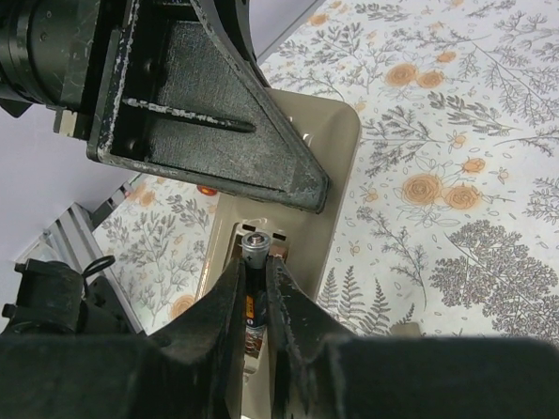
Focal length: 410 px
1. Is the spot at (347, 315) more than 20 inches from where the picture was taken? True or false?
false
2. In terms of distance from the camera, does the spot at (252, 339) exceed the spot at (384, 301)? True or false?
false
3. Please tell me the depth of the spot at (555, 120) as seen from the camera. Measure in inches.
roughly 16.2 inches
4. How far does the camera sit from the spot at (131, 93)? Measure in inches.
roughly 5.7 inches
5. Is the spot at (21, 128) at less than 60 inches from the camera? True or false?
true
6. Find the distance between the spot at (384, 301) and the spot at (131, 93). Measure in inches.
roughly 12.3 inches
